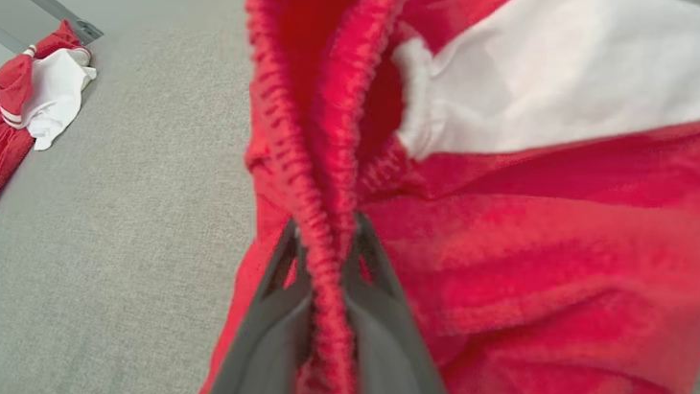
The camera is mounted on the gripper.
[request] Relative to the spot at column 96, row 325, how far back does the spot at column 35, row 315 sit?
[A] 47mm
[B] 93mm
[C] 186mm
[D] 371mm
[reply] A
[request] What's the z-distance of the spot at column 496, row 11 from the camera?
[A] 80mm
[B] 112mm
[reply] B
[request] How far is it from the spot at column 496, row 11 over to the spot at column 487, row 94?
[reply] 20mm
